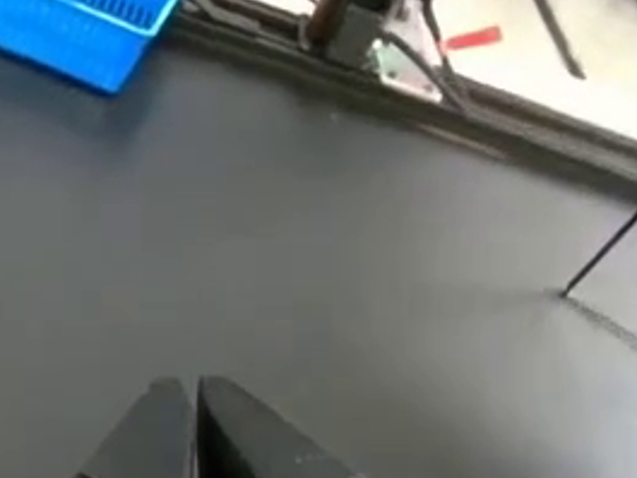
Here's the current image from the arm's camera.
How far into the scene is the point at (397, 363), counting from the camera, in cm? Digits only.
44.3
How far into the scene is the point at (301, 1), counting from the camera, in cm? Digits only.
68.8
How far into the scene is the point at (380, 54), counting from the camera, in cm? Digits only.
64.3
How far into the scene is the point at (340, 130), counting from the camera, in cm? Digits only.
60.3
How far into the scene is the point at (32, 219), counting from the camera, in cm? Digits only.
40.3
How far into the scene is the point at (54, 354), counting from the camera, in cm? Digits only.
34.5
